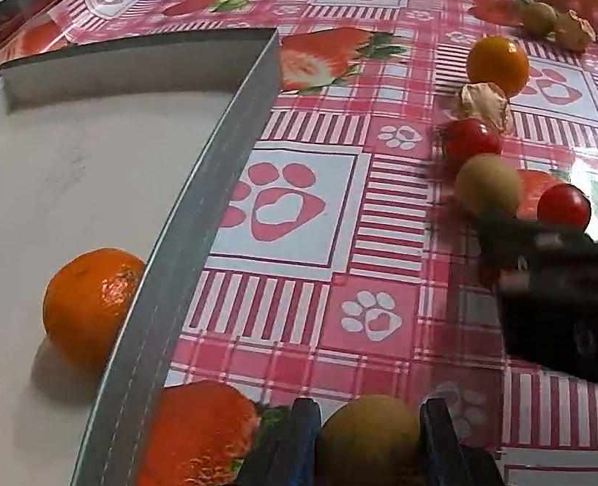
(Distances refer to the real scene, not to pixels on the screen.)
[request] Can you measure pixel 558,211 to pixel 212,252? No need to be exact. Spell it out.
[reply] Thirteen centimetres
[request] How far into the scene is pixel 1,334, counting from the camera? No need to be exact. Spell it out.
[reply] Fifteen centimetres
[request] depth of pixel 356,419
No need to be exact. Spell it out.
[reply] Ten centimetres
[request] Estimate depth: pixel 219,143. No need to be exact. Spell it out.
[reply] Sixteen centimetres
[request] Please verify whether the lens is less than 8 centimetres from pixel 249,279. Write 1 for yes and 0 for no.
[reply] 0
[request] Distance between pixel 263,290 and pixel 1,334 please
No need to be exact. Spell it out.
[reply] Eleven centimetres
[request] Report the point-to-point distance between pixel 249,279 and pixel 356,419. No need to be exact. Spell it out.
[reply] Seven centimetres
